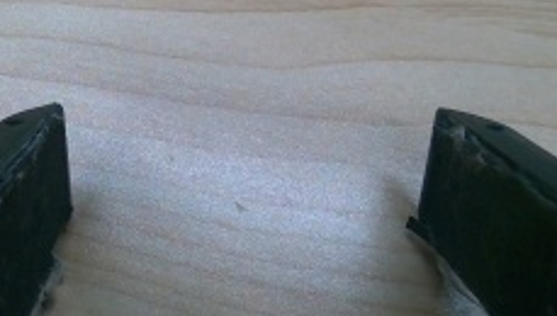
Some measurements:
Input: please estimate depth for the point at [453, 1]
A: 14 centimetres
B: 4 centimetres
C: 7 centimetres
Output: A
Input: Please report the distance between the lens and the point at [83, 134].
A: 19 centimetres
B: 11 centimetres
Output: B
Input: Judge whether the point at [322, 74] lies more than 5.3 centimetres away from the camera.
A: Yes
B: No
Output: A
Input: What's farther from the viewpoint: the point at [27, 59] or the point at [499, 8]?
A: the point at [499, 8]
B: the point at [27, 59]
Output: A
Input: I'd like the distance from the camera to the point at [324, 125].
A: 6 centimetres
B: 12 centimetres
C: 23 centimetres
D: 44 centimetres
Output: B
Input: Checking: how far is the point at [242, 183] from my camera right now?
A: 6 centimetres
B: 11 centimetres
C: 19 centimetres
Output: B
